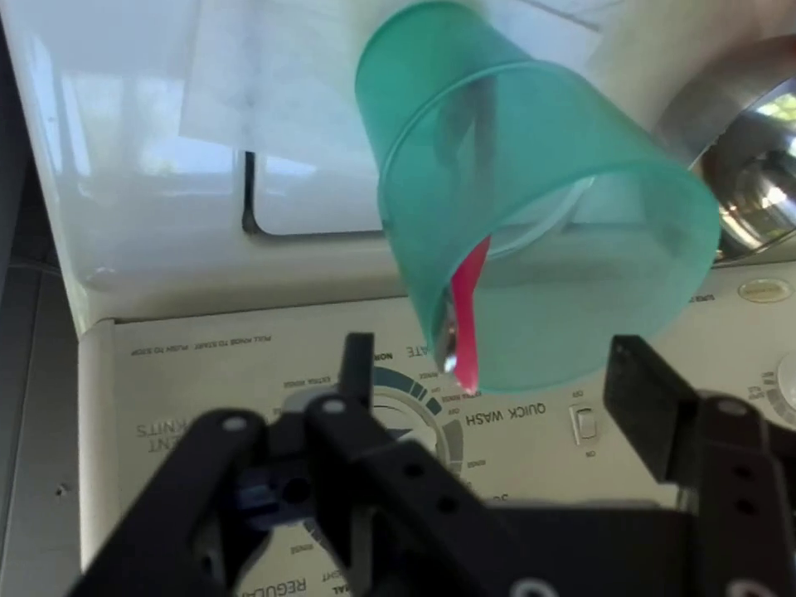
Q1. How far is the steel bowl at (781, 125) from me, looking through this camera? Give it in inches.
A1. 12.0 in

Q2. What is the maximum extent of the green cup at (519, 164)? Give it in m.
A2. 0.147 m

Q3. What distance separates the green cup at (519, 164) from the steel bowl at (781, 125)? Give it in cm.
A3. 23.1 cm

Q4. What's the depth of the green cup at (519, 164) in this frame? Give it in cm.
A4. 15.4 cm

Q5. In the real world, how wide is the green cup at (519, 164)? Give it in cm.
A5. 8.1 cm

